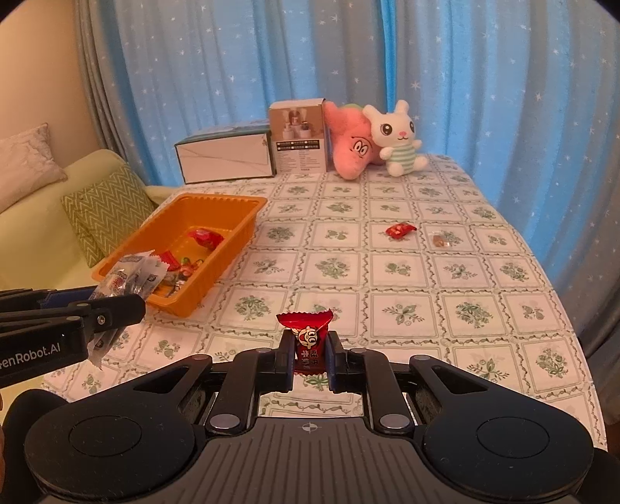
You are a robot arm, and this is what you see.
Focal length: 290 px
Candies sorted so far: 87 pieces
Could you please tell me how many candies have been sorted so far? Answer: 87 pieces
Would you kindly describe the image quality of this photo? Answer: The photo is fairly clear, though it looks a little soft and grainy.
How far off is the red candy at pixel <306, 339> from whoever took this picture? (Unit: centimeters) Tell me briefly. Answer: Maybe 13 cm.
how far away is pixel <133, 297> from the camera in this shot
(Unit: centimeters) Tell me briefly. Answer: Roughly 15 cm from the viewpoint.
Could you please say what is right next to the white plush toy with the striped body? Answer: A pink plush toy is right next to the white plush toy, on the table.
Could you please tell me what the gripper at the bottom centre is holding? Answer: A red wrapped candy
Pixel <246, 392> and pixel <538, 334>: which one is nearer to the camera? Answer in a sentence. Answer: It's pixel <246, 392>.
